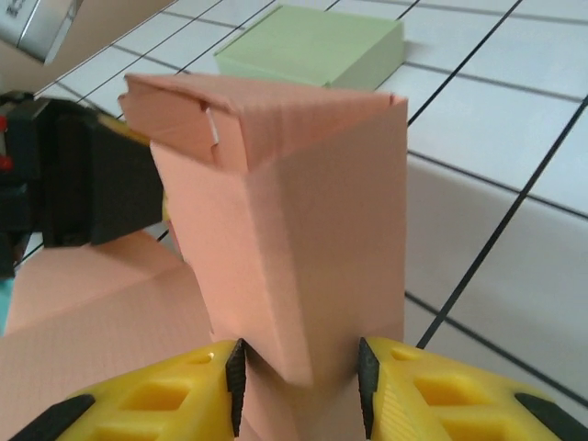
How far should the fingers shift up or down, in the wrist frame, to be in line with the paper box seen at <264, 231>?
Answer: up 1.6 inches
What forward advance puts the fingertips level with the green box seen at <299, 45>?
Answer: ~11.7 inches
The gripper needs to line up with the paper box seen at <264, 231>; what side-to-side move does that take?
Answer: left 0.3 inches
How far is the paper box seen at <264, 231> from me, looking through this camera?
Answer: ~2.7 inches
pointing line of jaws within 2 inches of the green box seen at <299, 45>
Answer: no
